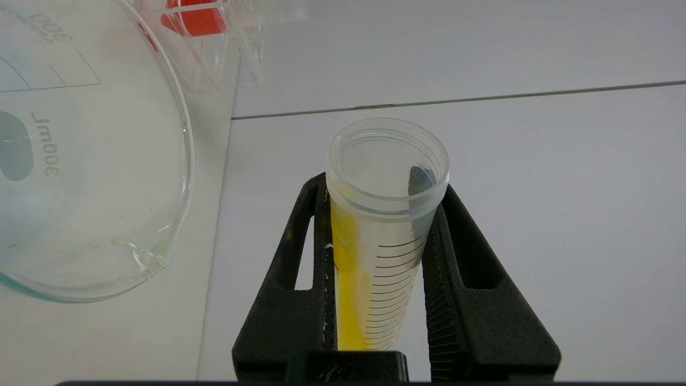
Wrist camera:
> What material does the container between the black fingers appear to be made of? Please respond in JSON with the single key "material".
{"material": "plastic"}
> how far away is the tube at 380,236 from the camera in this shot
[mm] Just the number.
100
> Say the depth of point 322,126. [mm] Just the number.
396
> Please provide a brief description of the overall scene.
A translucent tube with black lines and a yellow area is positioned between two black gripper fingers above a pale surface. A large, clear, round vessel bearing a 300 mL marking is partly visible on the left. A clear structure with a red item stands near the top.
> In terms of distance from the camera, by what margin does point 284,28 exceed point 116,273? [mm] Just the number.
242
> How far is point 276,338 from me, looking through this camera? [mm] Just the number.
71
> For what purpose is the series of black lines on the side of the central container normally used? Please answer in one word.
Measuring
